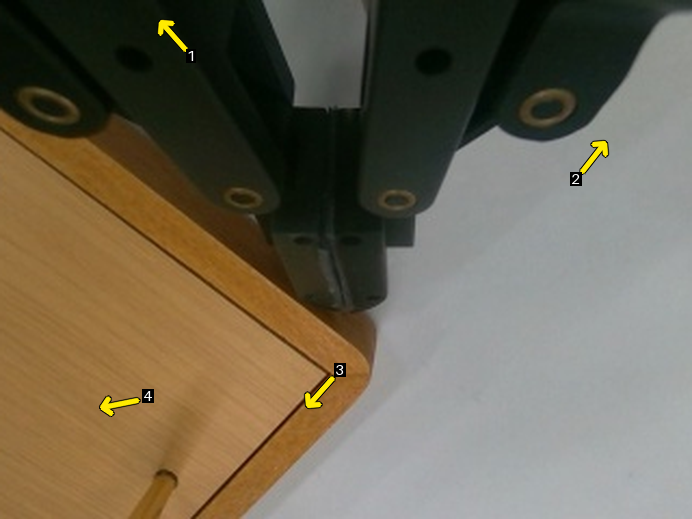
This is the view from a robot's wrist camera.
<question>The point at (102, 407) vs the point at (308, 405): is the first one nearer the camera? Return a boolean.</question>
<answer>False</answer>
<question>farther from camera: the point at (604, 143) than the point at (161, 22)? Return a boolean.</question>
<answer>True</answer>
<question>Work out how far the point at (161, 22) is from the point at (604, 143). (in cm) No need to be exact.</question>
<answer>9 cm.</answer>
